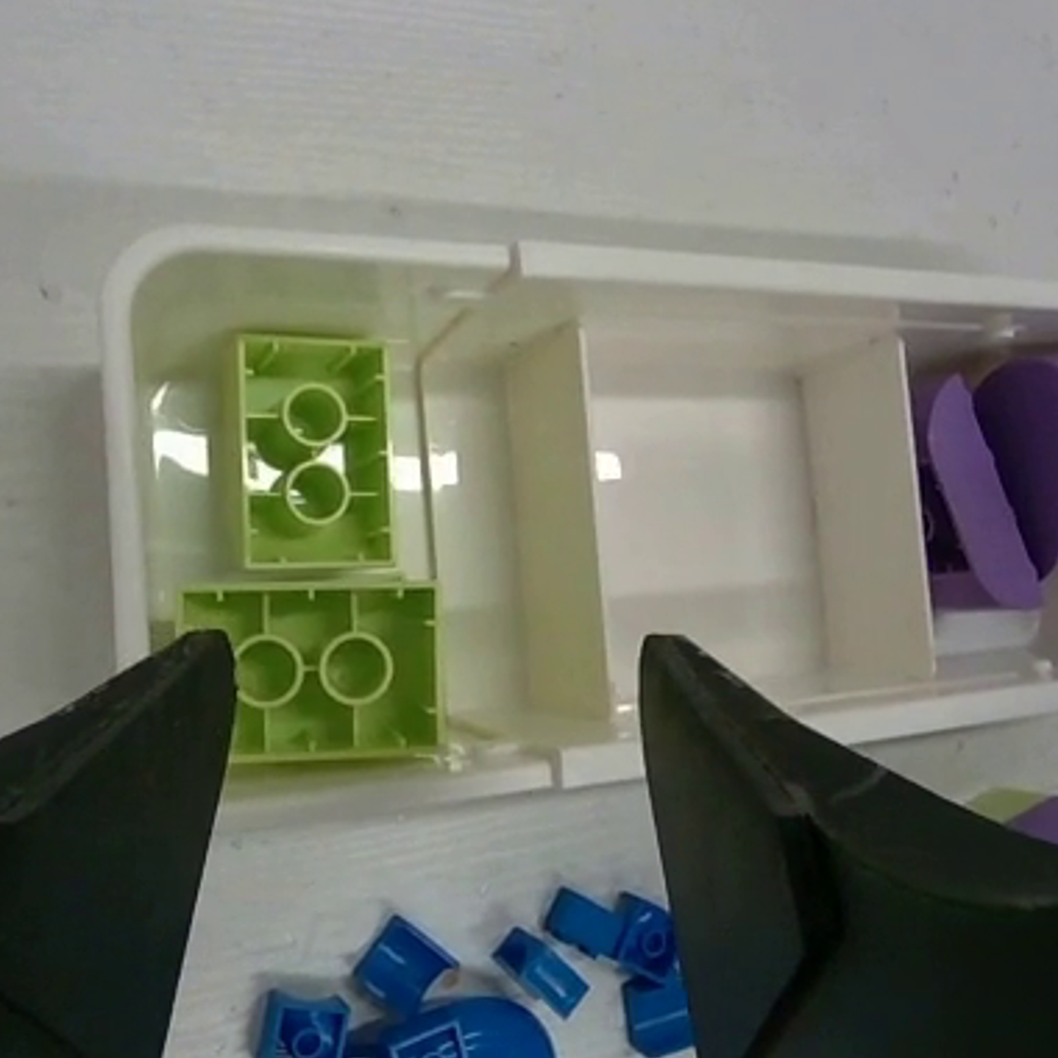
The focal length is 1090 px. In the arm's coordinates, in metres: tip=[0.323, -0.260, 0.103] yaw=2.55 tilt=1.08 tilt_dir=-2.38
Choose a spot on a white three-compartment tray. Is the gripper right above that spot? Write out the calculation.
White three-compartment tray: pixel (650, 441)
Going straight down, the gripper lands at: (353, 670)
Offset right in the image ≈ 0.084 m
Offset up in the image ≈ 0.059 m
Image right, in the arm's axes = (cos(yaw), sin(yaw)) = (cos(2.55), sin(2.55)) = (-0.830, 0.558)
Image up, in the arm's axes = (-sin(yaw), cos(yaw)) = (-0.558, -0.830)
Move = offset right · image right + offset up · image up = 0.084 · (-0.830, 0.558) + 0.059 · (-0.558, -0.830) = (-0.103, -0.002) m
New position = tip + move = (0.323, -0.260) + (-0.103, -0.002) = (0.220, -0.262) m
Length of the move = √((-0.103)² + (-0.002)²) = 0.103 m
Lined up (within 0.02 m)? 0.103 ≥ 0.02, so no
